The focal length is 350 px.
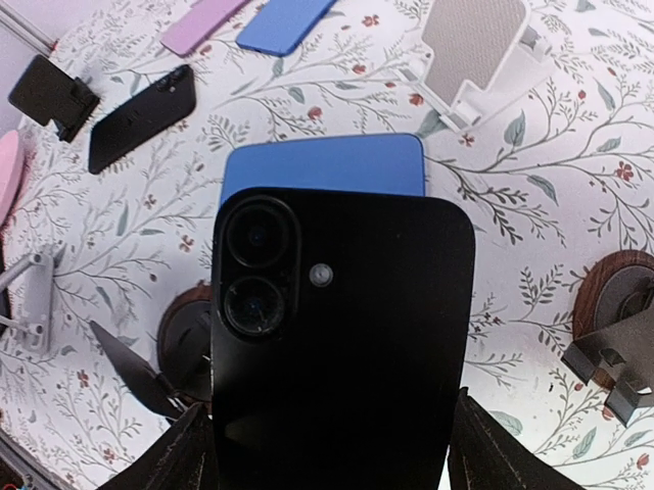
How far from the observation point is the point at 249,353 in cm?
8.5

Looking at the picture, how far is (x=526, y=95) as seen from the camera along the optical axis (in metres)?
0.216

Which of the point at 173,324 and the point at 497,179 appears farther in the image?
the point at 173,324

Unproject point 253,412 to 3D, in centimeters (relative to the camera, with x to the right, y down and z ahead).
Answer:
(-2.0, 4.6, 8.4)

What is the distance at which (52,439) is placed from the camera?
0.255m

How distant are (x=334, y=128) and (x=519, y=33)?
145 mm

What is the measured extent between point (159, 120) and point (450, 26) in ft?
0.865

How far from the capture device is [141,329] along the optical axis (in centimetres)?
25.1

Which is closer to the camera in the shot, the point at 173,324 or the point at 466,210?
the point at 466,210

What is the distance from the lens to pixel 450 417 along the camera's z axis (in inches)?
3.31

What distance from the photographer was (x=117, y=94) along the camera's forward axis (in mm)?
339

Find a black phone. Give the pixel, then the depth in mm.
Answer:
(336, 338), 85 mm

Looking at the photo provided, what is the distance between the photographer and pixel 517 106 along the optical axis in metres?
0.216

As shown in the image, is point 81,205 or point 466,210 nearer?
point 466,210

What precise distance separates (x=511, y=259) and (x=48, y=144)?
553 millimetres

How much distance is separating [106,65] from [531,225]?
1.701 feet

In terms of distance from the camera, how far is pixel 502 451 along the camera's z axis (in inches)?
2.39

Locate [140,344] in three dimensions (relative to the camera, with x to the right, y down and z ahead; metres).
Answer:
(-0.154, 0.083, 0.249)
